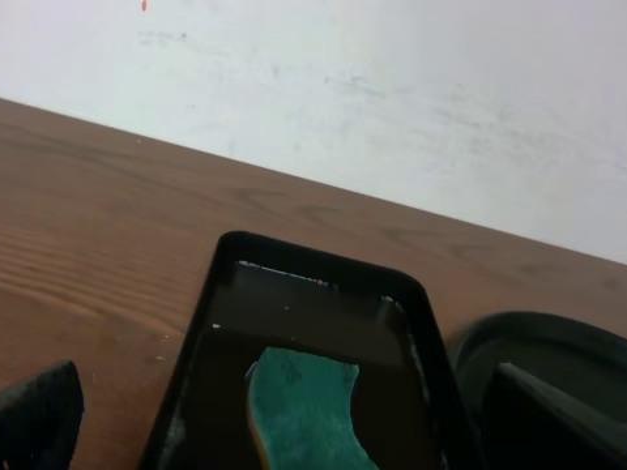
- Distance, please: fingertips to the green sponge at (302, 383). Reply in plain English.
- The distance from the fingertips to the green sponge at (302, 383) is 179 millimeters.
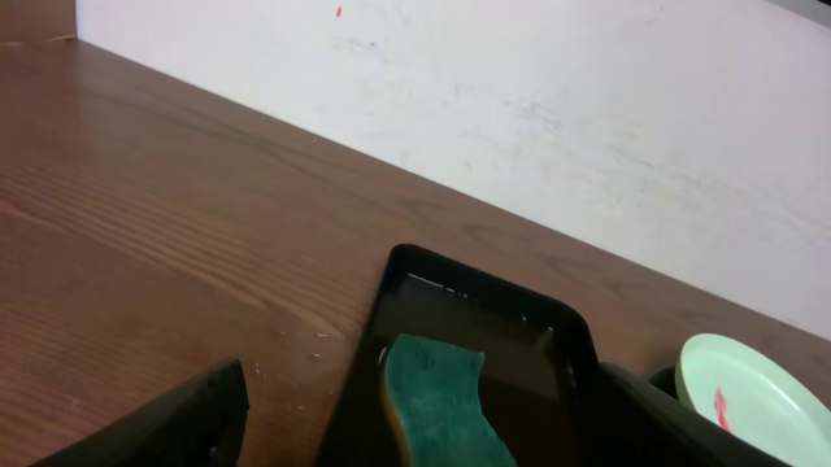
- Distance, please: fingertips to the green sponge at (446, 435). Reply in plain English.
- The distance from the fingertips to the green sponge at (446, 435) is 172 millimeters.
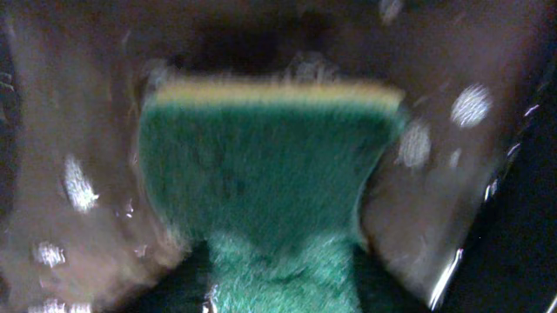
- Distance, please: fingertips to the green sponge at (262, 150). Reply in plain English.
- The distance from the fingertips to the green sponge at (262, 150) is 37 millimeters.
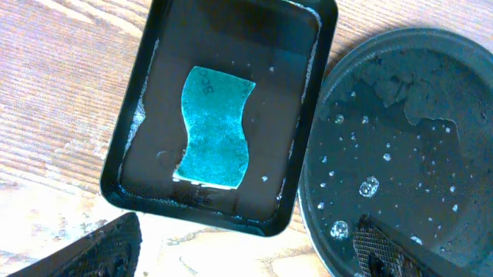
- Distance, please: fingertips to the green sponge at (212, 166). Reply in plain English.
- The distance from the fingertips to the green sponge at (212, 166) is 183 millimeters.
